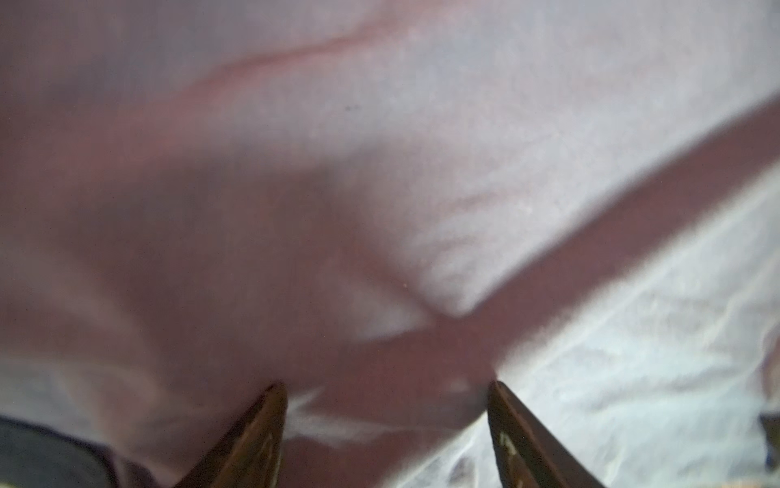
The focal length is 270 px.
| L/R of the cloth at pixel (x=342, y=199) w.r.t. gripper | left |
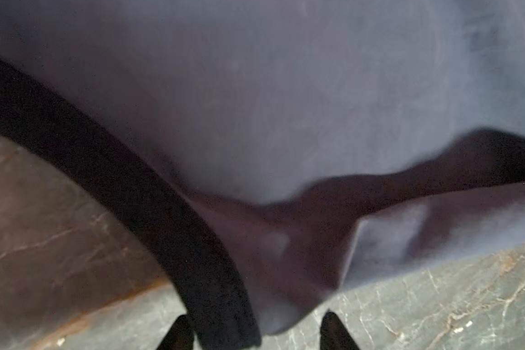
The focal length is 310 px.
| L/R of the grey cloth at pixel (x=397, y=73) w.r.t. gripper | right |
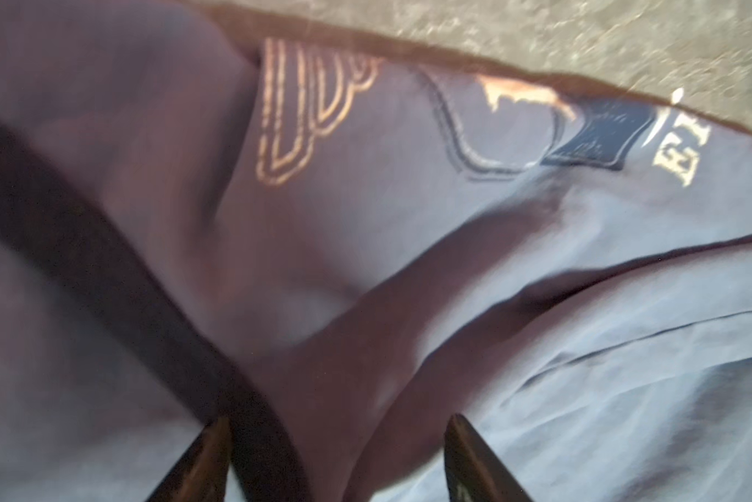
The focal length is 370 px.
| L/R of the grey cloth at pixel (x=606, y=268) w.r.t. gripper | right |
